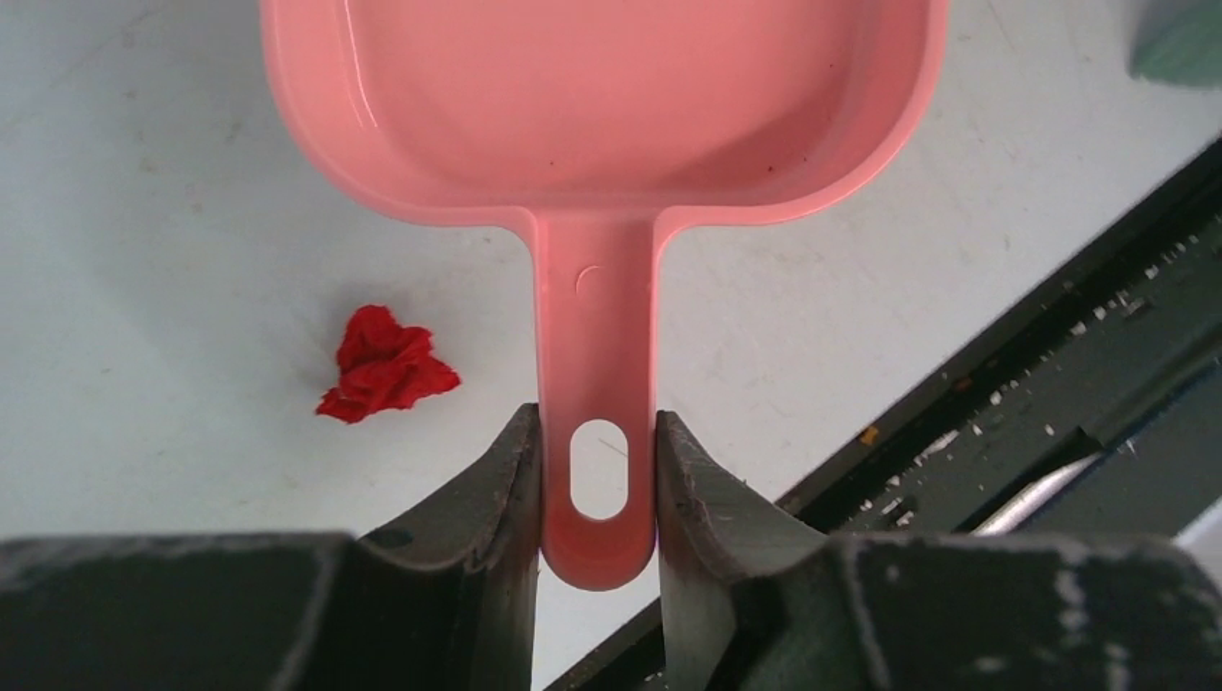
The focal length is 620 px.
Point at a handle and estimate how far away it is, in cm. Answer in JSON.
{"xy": [595, 251], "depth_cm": 12.3}
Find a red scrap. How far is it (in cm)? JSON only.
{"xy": [392, 373], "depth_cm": 23.4}
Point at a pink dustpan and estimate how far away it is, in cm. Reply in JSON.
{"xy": [595, 123], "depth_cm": 13.8}
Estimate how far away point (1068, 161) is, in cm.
28.9
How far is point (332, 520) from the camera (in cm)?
25.3
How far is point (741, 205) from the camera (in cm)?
12.1
